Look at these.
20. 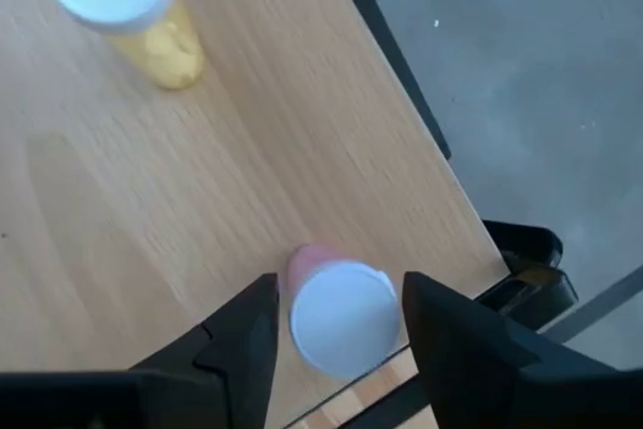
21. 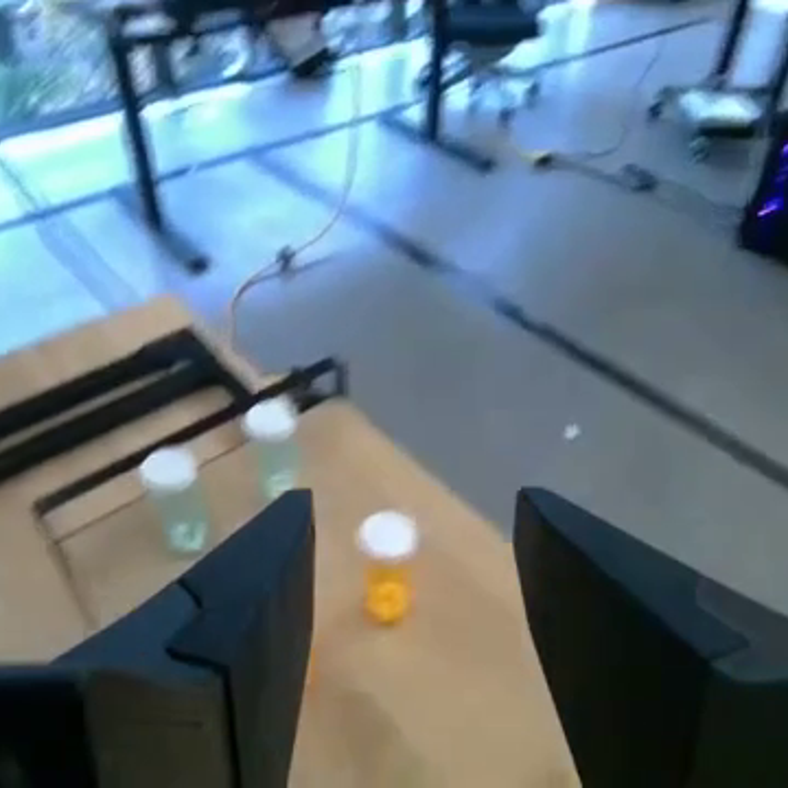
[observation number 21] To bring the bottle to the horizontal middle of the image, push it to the right.
